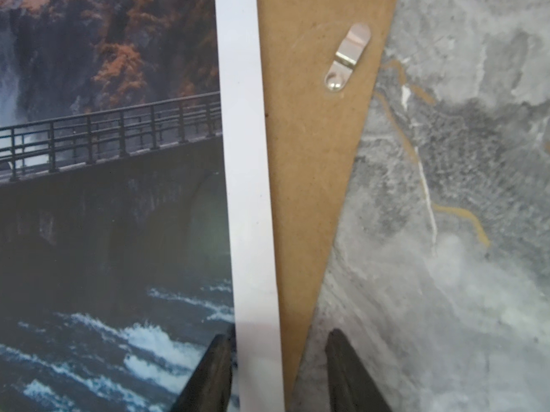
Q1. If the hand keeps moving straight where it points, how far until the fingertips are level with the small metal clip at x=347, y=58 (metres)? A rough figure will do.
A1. Roughly 0.04 m.

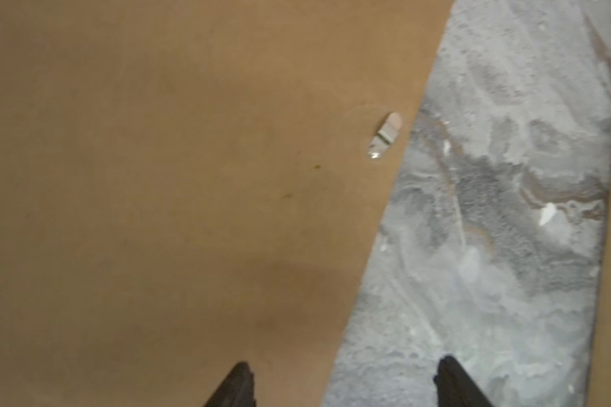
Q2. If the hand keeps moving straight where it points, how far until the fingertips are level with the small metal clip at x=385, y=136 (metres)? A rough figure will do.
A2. Roughly 0.09 m.

